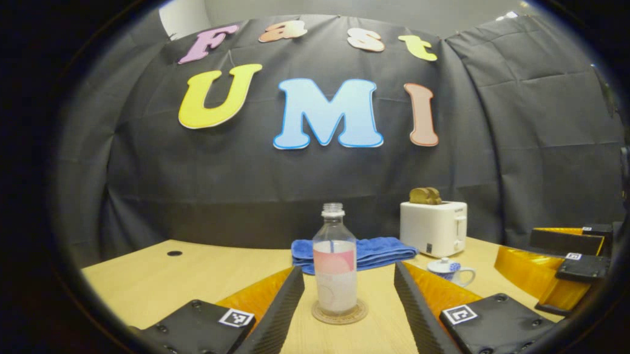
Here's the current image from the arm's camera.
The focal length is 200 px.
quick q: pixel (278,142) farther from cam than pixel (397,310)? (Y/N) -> Y
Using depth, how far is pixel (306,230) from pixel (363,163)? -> 32.5cm
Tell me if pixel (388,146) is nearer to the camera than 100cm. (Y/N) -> Y
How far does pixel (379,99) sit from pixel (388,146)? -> 22.8cm
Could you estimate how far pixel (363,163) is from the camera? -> 65.1cm
